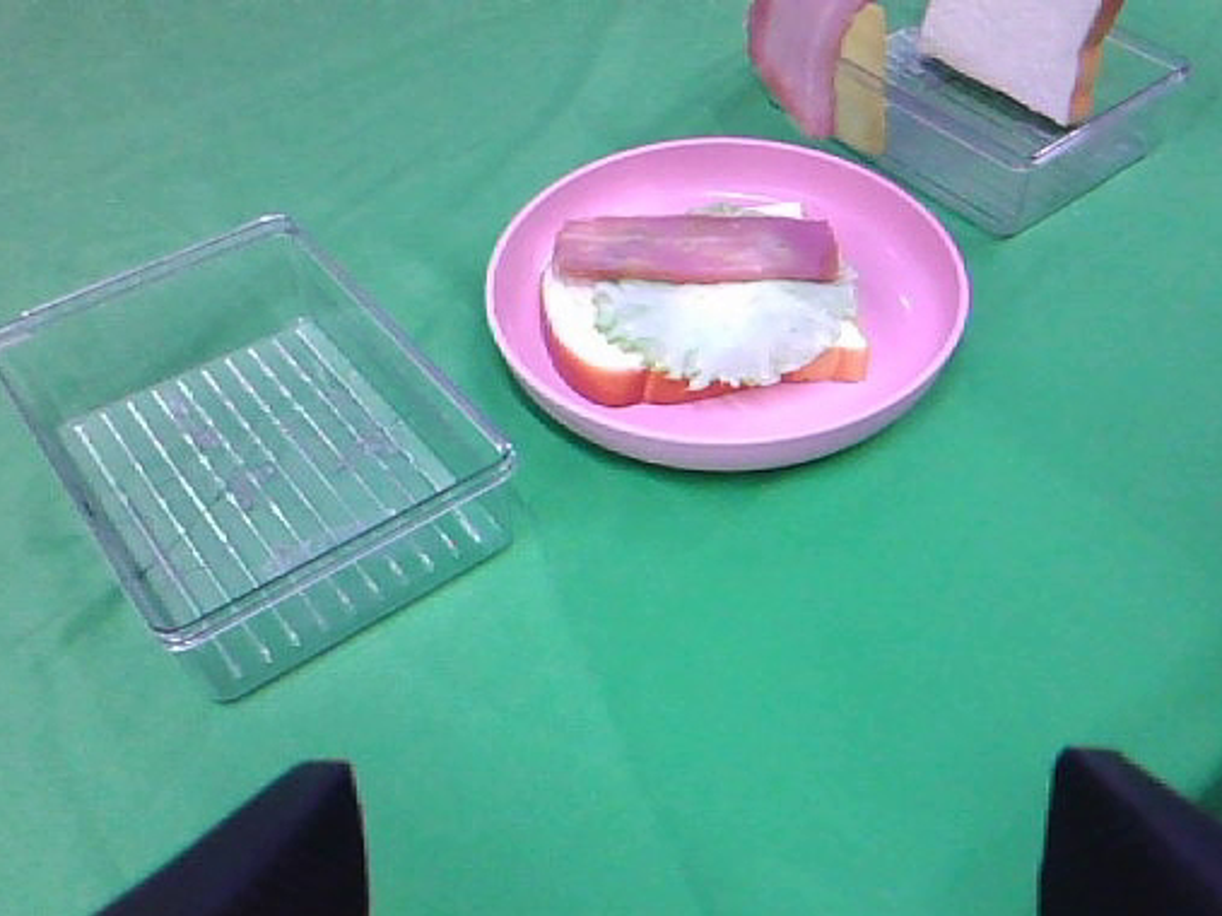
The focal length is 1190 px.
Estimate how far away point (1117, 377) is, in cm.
52.7
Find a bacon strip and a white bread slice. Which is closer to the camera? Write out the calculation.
Bacon strip: pixel (690, 247), depth ≈ 53.4 cm
White bread slice: pixel (1032, 49), depth ≈ 63.7 cm
Depths: 53.4 < 63.7
Answer: bacon strip
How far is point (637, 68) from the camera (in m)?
0.697
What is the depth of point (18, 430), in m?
0.504
